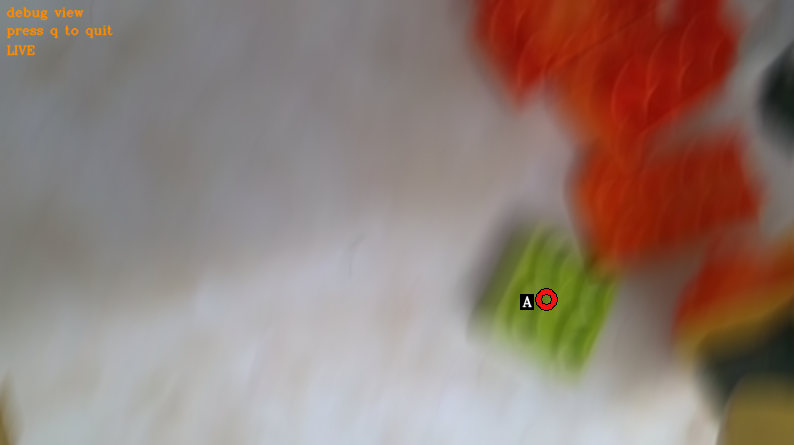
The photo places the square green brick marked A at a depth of 24.4 cm.
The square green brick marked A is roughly 3.5 cm across.
